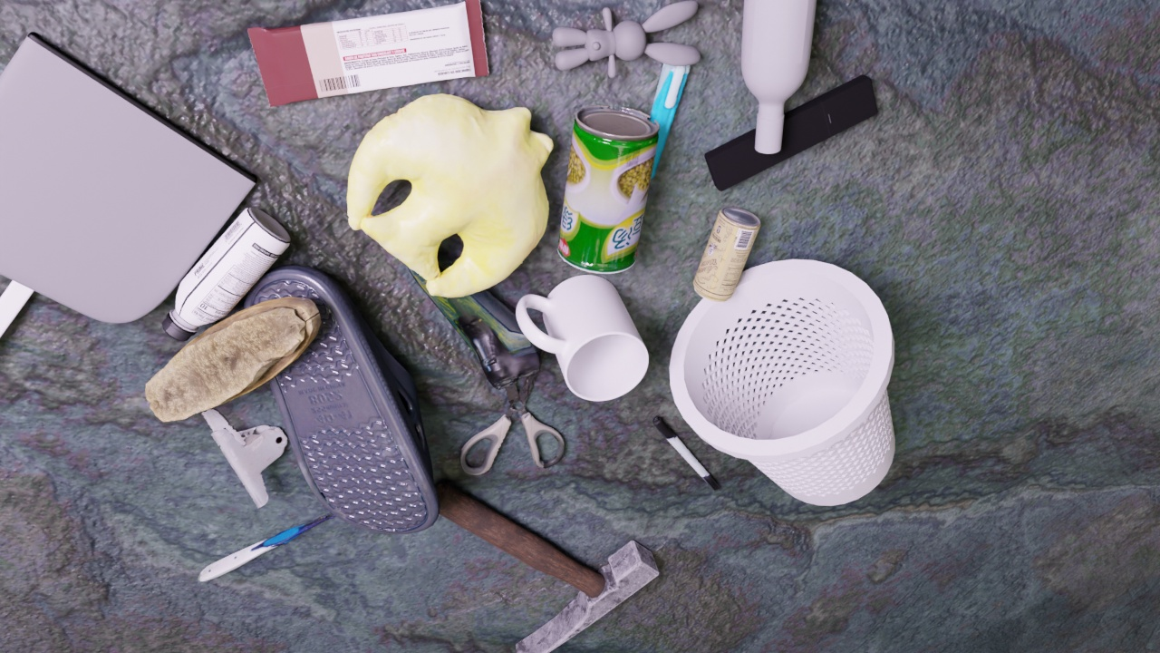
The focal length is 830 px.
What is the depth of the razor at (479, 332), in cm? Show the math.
Opposite edges: (438, 296), (503, 387)
Real span across the line of sight ≈ 9.6 cm
Span in pixels = √((503 - 438)² + (387 - 296)²) = 112 px
Distance from the camera = focal length · real span / span in pixels = 830 · 9.6 / 112 = 71.1 cm
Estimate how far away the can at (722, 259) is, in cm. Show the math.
Opposite edges: (743, 209), (708, 298)
Real span across the line of sight ≈ 8.7 cm
Span in pixels = √((743 - 708)² + (298 - 209)²) = 96 px
Distance from the camera = focal length · real span / span in pixels = 830 · 8.7 / 96 = 75.2 cm
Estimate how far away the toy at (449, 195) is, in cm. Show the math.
Opposite edges: (345, 199), (548, 201)
Real span across the line of sight ≈ 15.5 cm
Span in pixels = √((548 - 345)² + (201 - 199)²) = 203 px
Distance from the camera = focal length · real span / span in pixels = 830 · 15.5 / 203 = 63.4 cm
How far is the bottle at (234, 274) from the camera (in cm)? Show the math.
Opposite edges: (275, 219), (170, 336)
Real span across the line of sight ≈ 12.1 cm
Span in pixels = √((275 - 170)² + (336 - 219)²) = 157 px
Distance from the camera = focal length · real span / span in pixels = 830 · 12.1 / 157 = 64.0 cm
